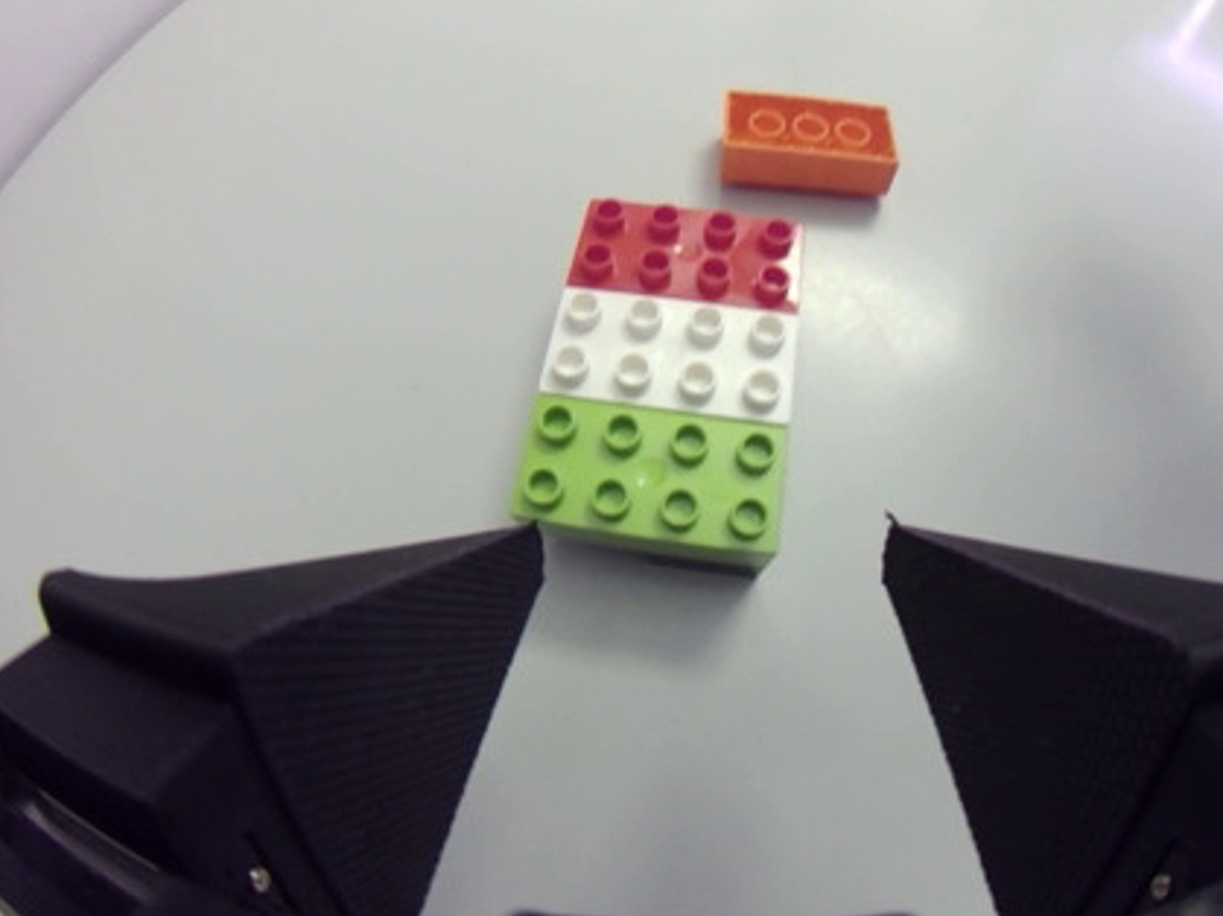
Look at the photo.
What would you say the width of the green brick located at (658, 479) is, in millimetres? 33 mm, roughly.
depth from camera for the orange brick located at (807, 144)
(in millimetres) Its depth is about 229 mm.
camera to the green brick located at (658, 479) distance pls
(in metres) Its depth is about 0.153 m.
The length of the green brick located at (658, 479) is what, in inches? About 2.4 in.
